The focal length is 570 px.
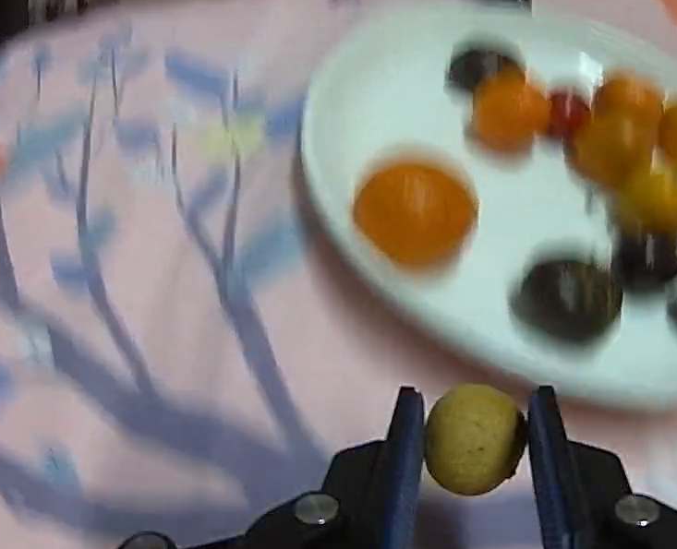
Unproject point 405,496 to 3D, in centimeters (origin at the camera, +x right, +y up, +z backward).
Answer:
(1.0, -3.8, -9.2)

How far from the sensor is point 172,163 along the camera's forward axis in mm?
256

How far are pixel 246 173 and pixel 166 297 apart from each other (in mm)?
72

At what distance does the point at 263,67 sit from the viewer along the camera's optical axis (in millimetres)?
306

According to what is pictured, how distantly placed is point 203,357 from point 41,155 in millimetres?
153

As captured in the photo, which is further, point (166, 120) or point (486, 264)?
point (166, 120)

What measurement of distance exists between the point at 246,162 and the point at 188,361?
101 mm

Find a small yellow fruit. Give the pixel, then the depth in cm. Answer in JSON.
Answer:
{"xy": [471, 441], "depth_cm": 11.3}

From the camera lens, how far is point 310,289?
0.709 feet

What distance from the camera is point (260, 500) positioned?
168 millimetres

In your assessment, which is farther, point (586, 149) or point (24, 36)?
point (24, 36)

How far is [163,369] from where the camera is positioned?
19.6 centimetres

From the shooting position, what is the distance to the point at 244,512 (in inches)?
6.53

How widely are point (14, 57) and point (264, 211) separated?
0.775 ft

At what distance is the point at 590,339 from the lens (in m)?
0.19

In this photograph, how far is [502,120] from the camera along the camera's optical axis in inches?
9.71

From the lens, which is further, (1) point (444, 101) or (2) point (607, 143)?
(1) point (444, 101)

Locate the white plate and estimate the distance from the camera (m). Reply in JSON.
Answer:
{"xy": [372, 107], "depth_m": 0.265}

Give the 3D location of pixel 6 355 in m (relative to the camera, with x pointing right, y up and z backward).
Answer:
(-0.134, -0.032, -0.196)
